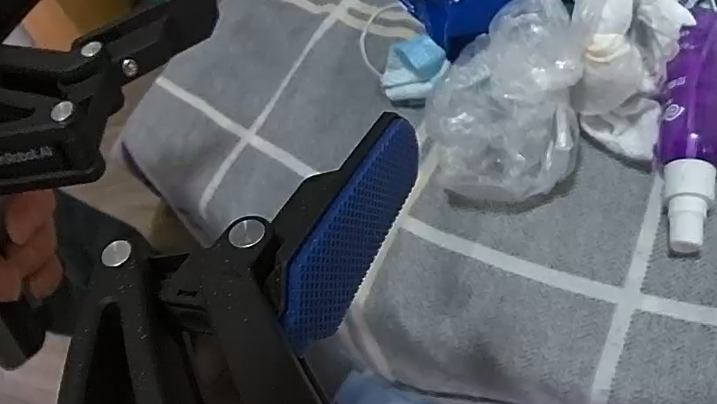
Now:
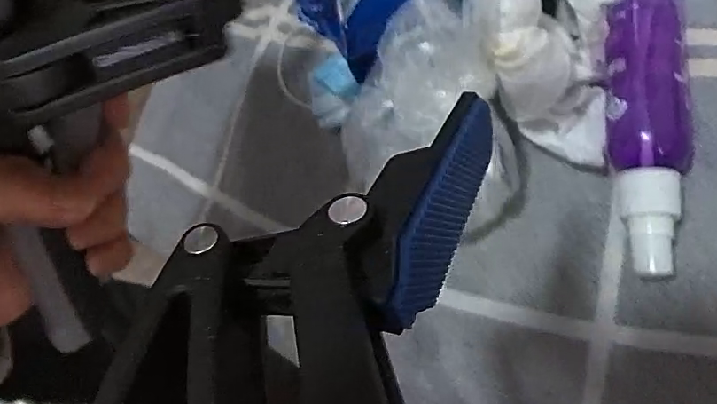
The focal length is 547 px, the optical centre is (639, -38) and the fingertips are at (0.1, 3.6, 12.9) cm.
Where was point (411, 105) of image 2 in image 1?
[510, 75]
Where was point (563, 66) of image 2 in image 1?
[636, 73]
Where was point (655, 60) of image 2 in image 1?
[708, 83]
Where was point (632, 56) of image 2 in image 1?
[688, 79]
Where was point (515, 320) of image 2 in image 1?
[549, 282]
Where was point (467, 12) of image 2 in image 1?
[578, 10]
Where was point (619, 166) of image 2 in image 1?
[666, 161]
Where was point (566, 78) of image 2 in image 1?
[635, 85]
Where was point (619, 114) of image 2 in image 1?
[677, 115]
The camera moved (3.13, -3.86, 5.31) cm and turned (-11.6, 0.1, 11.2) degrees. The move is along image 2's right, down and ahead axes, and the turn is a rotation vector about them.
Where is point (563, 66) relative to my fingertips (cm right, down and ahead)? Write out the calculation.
In image 1: (636, 73)
Lens distortion: small
Corrected for the turn = (636, 73) rotated by (11.6, -0.1, -11.2) degrees = (646, -40)
Parallax in y = -40 − 66 = -106 px
Pixels from centre = -40 − (-38) = -2 px
Depth = (focal length × move down − pixels from centre × move ahead) / parallax = (547 × (-3.86) − (-2) × 5.31) / (-106) = (-2111.42 − (-10.62)) / (-106) = -2100.8 / (-106) = 19.8 cm
Right of the camera = (x − centre x) × depth / focal length = (563 − 639) × 19.8 / 547 = -2.8 cm
Down from the camera = (y − centre y) × depth / focal length = (66 − (-38)) × 19.8 / 547 = 3.8 cm
Offset = (right, down, depth) − fingertips = (-2.8, 3.8, 19.8) − (0.1, 3.6, 12.9) = (-2.9, 0.2, 6.9) cm
Between the fingers? no
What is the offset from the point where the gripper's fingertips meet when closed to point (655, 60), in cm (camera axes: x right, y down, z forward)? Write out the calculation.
In image 1: (708, 83)
Lens distortion: small
Corrected for the turn = (708, 83) rotated by (11.6, -0.1, -11.2) degrees = (717, -44)
Parallax in y = -44 − 60 = -104 px
Pixels from centre = -44 − (-38) = -6 px
Depth = (focal length × move down − pixels from centre × move ahead) / parallax = (547 × (-3.86) − (-6) × 5.31) / (-104) = (-2111.42 − (-31.86)) / (-104) = -2079.56 / (-104) = 20.0 cm
Right of the camera = (x − centre x) × depth / focal length = (655 − 639) × 20.0 / 547 = 0.6 cm
Down from the camera = (y − centre y) × depth / focal length = (60 − (-38)) × 20.0 / 547 = 3.6 cm
Offset = (right, down, depth) − fingertips = (0.6, 3.6, 20.0) − (0.1, 3.6, 12.9) = (0.5, 0.0, 7.1) cm
Between the fingers? no
